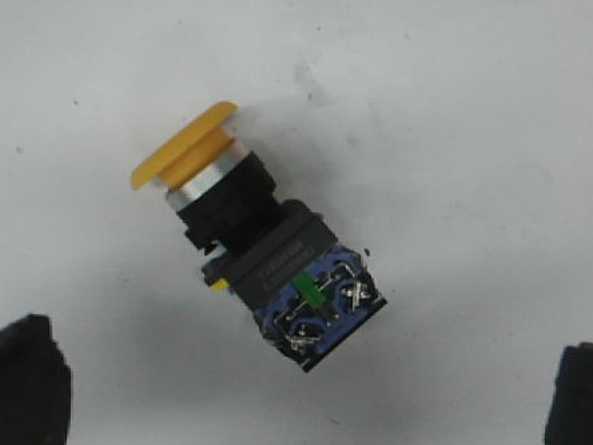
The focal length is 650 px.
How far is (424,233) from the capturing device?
0.722ft

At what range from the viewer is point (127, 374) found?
0.21 m

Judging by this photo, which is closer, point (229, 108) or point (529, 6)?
point (229, 108)

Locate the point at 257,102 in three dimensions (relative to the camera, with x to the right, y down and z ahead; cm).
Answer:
(-1.3, -3.9, 21.2)

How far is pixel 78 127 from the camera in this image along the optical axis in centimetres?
20.5

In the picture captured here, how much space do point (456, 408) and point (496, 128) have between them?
0.317 feet

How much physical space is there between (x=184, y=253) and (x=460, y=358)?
99mm

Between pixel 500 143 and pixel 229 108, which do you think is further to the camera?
pixel 500 143

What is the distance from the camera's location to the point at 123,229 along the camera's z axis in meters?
0.21

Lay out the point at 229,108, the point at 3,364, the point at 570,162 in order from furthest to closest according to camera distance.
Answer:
the point at 570,162, the point at 229,108, the point at 3,364

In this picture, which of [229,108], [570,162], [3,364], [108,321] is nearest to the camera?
[3,364]

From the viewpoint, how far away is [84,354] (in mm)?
205

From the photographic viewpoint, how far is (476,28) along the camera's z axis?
22.1cm

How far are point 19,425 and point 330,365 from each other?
143 mm

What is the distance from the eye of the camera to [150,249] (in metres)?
0.21

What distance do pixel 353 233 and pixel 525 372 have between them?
0.08 meters

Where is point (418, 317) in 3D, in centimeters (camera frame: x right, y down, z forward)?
(4.1, 3.2, 22.0)

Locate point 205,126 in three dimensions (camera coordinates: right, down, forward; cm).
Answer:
(-2.4, -2.6, 17.7)

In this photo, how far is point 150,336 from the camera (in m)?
0.21

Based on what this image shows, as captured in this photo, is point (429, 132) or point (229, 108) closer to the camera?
point (229, 108)

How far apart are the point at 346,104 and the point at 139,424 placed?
0.12m

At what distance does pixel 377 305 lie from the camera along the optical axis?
0.627ft
